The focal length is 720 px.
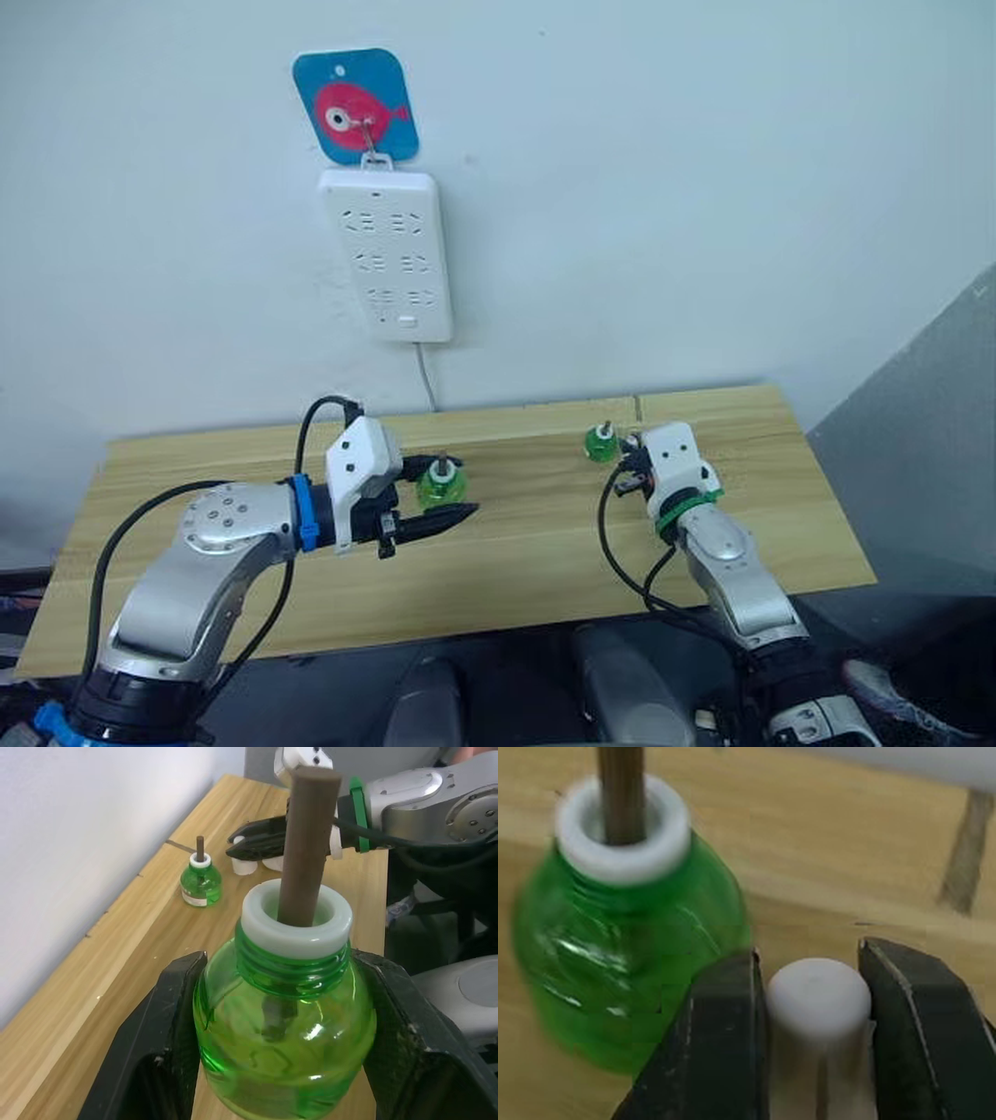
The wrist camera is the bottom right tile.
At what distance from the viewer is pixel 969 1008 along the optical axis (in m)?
0.078

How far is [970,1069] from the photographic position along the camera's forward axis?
0.069 meters

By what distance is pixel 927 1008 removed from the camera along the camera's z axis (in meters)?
0.077

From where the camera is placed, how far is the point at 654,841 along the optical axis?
0.119 meters

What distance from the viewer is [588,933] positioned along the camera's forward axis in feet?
0.417

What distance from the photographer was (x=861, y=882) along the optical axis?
196 millimetres
